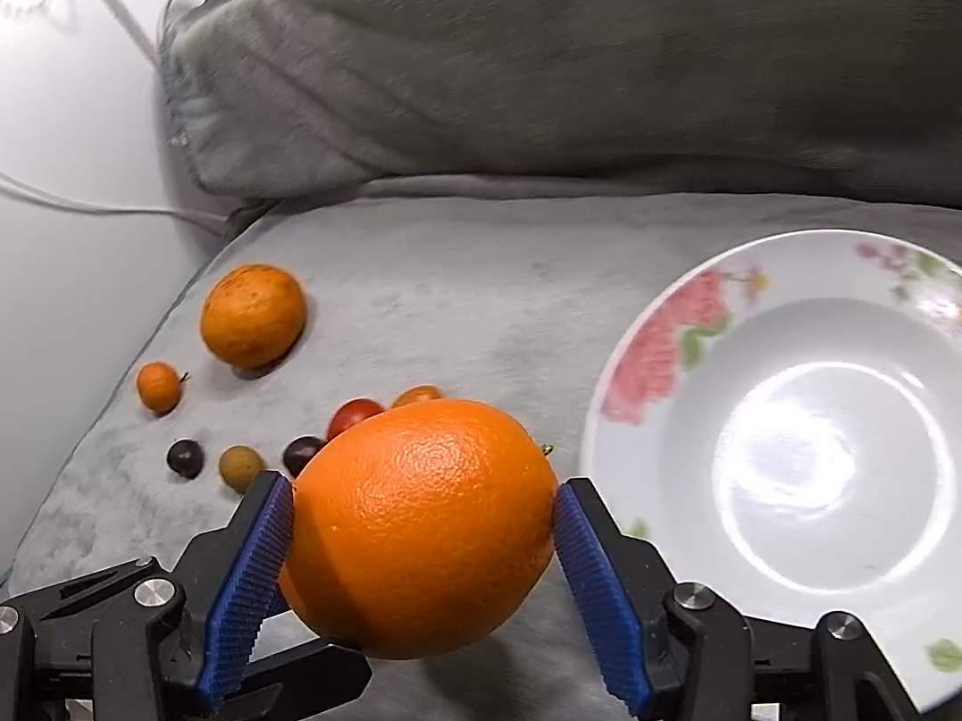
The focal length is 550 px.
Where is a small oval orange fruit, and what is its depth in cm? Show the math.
Location: (252, 317)
Edges: (223, 360), (283, 270)
Size in the image = sqrt((283 - 223)**2 + (360 - 270)**2) = 108 px
Actual size ~ 6.9 cm
Distance = focal length * actual size / size in the image = 550 * 6.9 / 108 = 35.1 cm
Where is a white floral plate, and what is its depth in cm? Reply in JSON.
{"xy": [827, 422], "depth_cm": 15.7}
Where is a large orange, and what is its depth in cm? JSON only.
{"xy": [425, 510], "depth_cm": 11.1}
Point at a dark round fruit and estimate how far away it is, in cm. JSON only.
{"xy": [188, 458], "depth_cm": 31.0}
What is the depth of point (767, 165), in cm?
22.8
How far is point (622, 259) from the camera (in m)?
0.262
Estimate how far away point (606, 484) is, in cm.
16.7
